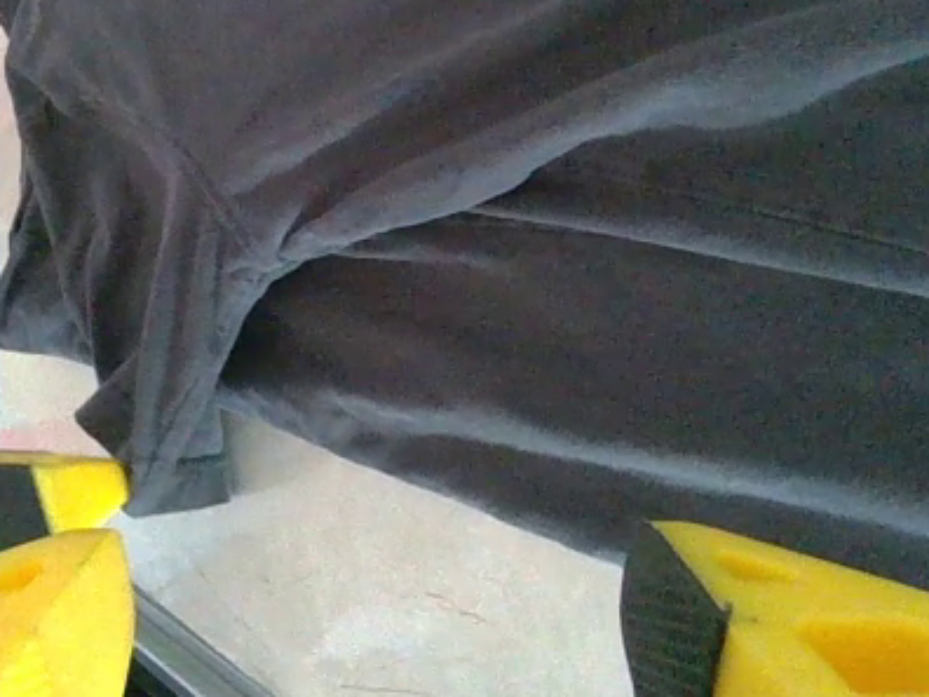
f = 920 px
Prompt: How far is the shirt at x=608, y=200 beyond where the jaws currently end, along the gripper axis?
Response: 181mm

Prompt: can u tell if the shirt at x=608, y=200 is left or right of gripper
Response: right

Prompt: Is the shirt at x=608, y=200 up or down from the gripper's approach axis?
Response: down

